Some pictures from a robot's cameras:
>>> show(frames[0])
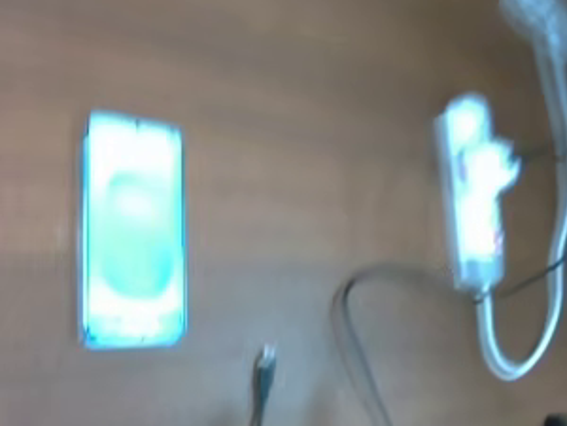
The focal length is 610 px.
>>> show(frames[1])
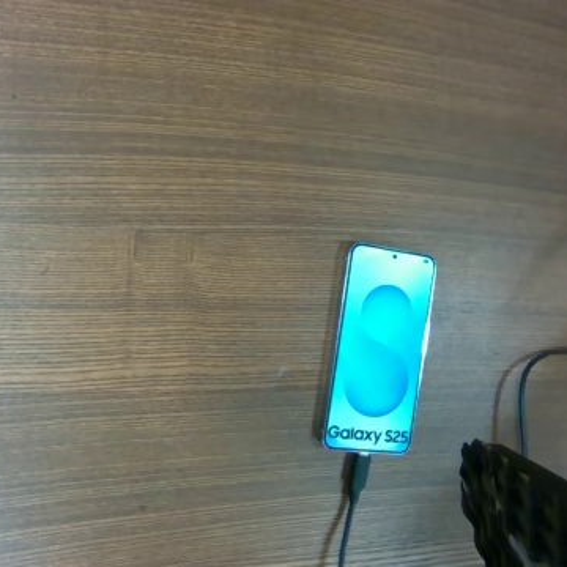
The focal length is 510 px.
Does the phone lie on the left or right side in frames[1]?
Right

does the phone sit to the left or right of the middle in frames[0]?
Left

